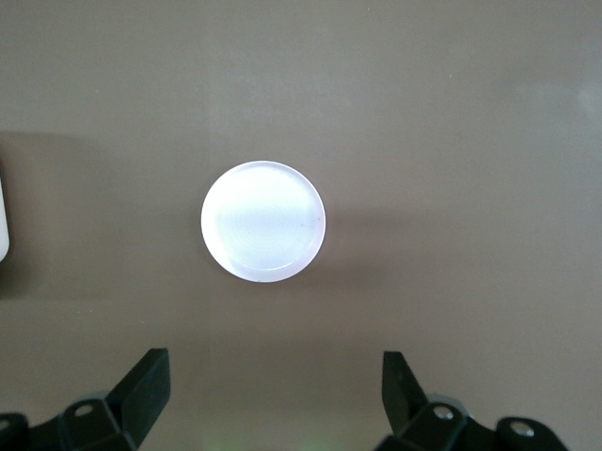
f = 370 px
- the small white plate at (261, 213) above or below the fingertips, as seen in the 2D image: above
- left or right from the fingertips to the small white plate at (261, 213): left
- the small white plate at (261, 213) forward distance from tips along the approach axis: 39.9 cm
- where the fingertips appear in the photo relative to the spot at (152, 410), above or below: above
